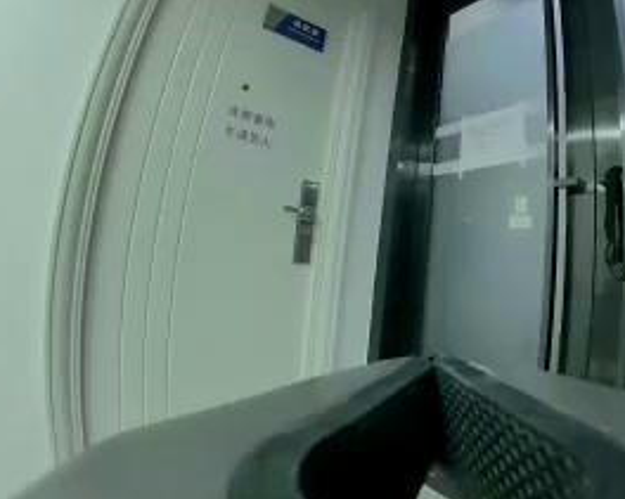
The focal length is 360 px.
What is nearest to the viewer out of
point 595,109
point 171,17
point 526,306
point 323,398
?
point 323,398

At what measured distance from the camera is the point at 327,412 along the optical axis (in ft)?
0.276

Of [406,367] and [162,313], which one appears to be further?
[162,313]

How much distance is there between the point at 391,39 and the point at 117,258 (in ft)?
5.109

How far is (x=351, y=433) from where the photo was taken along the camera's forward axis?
80 mm

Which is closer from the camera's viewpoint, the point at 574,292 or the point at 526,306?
the point at 574,292

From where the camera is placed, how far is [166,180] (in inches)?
50.39

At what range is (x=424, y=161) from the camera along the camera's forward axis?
1574 mm

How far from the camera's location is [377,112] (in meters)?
1.594

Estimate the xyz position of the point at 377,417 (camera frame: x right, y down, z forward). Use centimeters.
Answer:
(1.4, 4.2, 8.6)

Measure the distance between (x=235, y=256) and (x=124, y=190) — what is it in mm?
452

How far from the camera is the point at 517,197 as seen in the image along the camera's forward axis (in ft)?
3.684

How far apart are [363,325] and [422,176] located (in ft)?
2.426

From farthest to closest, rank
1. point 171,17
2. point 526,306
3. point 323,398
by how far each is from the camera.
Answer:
point 171,17 > point 526,306 > point 323,398

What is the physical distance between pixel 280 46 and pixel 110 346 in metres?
1.298

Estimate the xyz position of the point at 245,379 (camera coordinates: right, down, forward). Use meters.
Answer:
(-0.274, 0.508, 1.453)

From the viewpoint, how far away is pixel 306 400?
9.2 cm

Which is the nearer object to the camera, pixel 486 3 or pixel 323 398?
pixel 323 398

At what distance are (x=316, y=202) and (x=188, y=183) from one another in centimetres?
51.1

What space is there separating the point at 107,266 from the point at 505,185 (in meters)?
1.424

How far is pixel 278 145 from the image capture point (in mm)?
1437

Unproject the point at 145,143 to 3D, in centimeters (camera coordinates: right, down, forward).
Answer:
(-59.4, -34.7, 123.5)

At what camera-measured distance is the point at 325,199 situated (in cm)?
151.7
